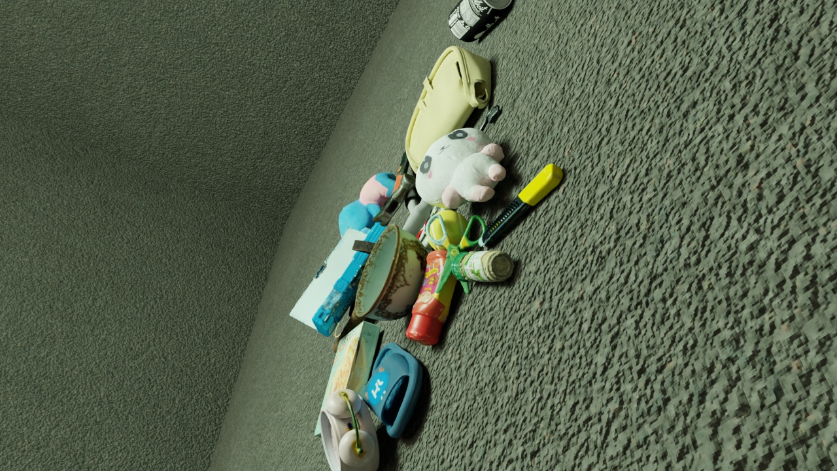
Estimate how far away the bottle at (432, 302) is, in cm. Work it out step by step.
Edges: (446, 250), (420, 343)
Actual size across the view ≈ 13.9 cm
Apparent size = √((446 - 420)² + (343 - 250)²) = 97 px
Focal length ≈ 600 px
Depth = focal length × actual size / apparent size = 600 × 13.9 / 97 = 86.0 cm
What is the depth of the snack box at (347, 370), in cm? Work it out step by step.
Edges: (379, 326), (322, 408)
Actual size across the view ≈ 18.4 cm
Apparent size = √((379 - 322)² + (408 - 326)²) = 100 px
Depth = focal length × actual size / apparent size = 600 × 18.4 / 100 = 110.4 cm
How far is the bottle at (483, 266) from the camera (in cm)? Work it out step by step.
Edges: (452, 266), (514, 266)
Actual size across the view ≈ 7.9 cm
Apparent size = 514 - 452 = 62 px
Depth = focal length × actual size / apparent size = 600 × 7.9 / 62 = 76.5 cm
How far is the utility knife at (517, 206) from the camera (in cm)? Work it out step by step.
Edges: (481, 246), (560, 167)
Actual size across the view ≈ 14.1 cm
Apparent size = √((560 - 481)² + (246 - 167)²) = 112 px
Depth = focal length × actual size / apparent size = 600 × 14.1 / 112 = 75.5 cm
